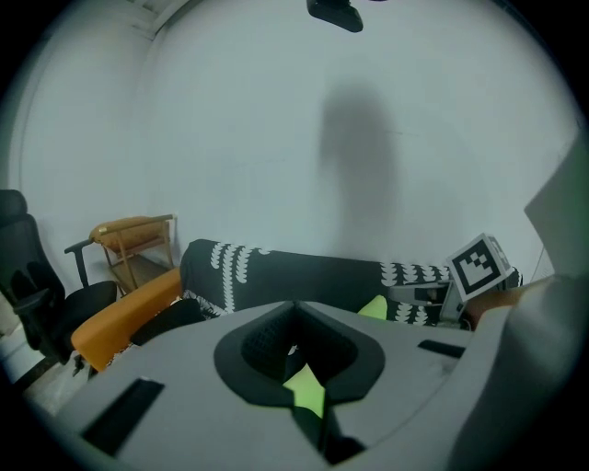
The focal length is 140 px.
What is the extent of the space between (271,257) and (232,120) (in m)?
0.495

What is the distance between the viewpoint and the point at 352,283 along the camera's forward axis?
14.31 inches

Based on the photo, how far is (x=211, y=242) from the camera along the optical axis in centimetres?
53.8

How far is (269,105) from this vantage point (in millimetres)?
340

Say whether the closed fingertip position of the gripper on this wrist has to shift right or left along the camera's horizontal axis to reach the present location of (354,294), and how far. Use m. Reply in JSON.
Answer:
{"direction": "right", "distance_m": 0.165}

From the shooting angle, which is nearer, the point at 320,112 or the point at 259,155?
the point at 320,112

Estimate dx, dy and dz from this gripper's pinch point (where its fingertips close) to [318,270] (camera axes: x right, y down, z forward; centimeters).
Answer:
(6.7, 6.1, 28.9)

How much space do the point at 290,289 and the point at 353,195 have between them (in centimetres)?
33.3

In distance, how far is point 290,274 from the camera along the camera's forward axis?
0.419 metres

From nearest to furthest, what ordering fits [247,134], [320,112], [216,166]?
1. [320,112]
2. [247,134]
3. [216,166]

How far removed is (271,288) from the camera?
0.431 meters

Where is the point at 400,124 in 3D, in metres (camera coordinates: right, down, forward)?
(0.285, -0.285, 0.259)

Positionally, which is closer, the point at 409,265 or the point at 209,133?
the point at 409,265

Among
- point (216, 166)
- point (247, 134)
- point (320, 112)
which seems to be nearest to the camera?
point (320, 112)

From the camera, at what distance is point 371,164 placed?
1.049 feet

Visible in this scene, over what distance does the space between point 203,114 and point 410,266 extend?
3.008 feet

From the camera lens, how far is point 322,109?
30.7 cm

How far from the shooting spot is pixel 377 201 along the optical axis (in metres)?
0.343

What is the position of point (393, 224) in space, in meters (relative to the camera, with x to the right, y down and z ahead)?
(0.282, -0.023, 0.345)

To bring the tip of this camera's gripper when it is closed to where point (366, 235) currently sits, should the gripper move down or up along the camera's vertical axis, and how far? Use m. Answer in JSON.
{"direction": "up", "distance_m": 0.042}

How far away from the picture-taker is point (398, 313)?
1.030 feet

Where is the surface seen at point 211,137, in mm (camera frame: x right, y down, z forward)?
(-312, -360, 426)

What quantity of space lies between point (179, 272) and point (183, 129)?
0.659 m

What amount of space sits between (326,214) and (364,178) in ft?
0.479

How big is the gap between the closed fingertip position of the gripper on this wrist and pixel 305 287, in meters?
0.314

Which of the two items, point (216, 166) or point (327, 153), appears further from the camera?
point (216, 166)

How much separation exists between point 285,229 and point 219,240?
0.313m
